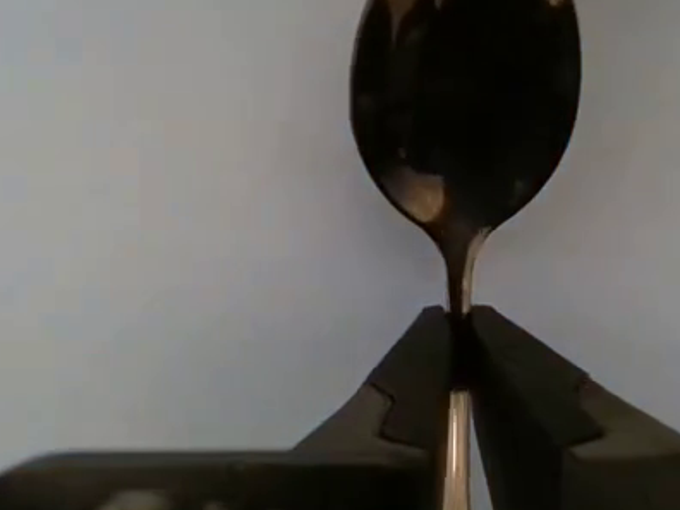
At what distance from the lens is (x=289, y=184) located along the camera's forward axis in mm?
127

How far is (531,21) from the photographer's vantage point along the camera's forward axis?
0.289 ft

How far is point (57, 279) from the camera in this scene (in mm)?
134

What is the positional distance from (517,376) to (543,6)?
61mm

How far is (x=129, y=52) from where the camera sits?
13.0 cm

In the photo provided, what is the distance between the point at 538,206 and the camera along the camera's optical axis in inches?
4.72

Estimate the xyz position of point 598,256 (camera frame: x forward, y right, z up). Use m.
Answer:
(0.118, 0.058, 0.000)

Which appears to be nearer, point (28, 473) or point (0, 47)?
point (28, 473)

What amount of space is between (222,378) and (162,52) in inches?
2.95

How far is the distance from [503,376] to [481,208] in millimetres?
32

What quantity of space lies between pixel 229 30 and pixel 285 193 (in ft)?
0.129

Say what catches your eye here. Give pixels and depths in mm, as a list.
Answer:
- dark spoon (464, 66): 91 mm

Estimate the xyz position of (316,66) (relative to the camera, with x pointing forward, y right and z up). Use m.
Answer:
(0.125, -0.005, 0.043)

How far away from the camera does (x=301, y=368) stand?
0.418 feet

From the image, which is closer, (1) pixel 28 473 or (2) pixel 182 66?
(1) pixel 28 473

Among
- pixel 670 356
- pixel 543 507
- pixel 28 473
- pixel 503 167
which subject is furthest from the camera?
pixel 670 356

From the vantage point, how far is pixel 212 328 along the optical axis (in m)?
0.130

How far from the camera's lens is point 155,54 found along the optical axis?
0.130 metres
